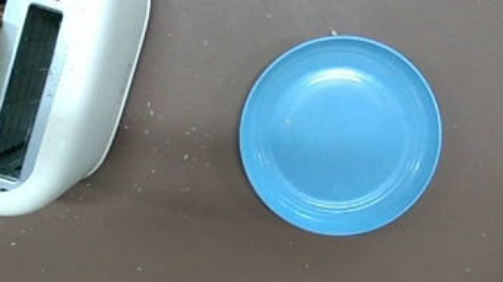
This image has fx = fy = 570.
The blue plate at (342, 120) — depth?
569 mm
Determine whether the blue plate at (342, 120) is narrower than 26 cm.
yep
